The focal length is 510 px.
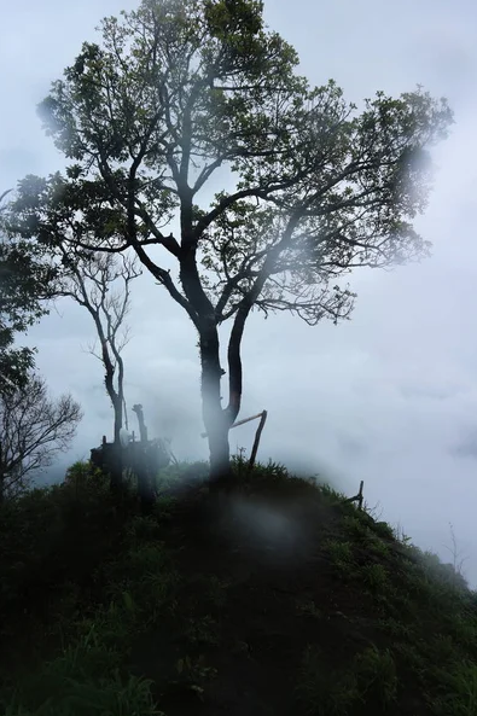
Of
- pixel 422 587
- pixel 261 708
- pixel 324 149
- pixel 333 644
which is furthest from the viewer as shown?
pixel 324 149

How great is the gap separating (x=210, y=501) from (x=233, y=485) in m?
0.84

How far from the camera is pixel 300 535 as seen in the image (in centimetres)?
1237

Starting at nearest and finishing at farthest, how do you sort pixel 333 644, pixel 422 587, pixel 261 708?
1. pixel 261 708
2. pixel 333 644
3. pixel 422 587

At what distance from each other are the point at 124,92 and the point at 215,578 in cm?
1148

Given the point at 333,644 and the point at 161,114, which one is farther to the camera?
the point at 161,114

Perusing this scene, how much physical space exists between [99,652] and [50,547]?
10.1 feet

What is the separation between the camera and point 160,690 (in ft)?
24.0

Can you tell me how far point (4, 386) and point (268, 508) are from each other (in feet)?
25.5

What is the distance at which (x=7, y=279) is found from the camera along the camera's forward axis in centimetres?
1379

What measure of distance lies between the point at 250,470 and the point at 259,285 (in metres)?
5.41

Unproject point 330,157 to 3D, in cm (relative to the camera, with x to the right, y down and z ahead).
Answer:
(253, -554, 1421)

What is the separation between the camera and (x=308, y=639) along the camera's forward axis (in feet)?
29.0

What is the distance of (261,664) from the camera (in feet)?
27.0

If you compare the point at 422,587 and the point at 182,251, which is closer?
the point at 422,587

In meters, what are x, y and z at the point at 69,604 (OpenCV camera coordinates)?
(-3.07, 4.47, 9.33)

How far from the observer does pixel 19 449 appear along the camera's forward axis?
2993cm

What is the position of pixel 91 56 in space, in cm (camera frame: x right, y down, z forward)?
(-372, -762, 1297)

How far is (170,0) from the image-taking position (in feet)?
40.9

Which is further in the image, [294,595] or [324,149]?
[324,149]

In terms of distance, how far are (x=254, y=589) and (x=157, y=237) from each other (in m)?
9.44

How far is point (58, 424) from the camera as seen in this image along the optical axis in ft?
105

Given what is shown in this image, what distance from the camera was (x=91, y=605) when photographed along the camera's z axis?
948cm
